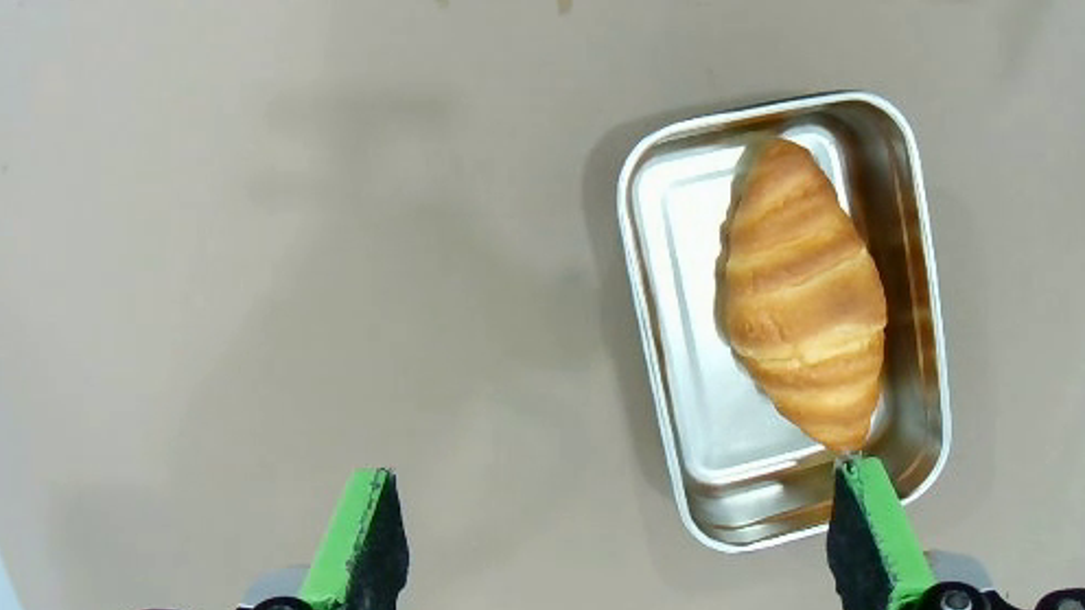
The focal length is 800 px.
What's the end-to-end length of the bread at [801, 287]?
Answer: It measures roughly 0.124 m.
Set the gripper width for the bread at [801, 287]: how wide is it?
Answer: It measures about 0.069 m.
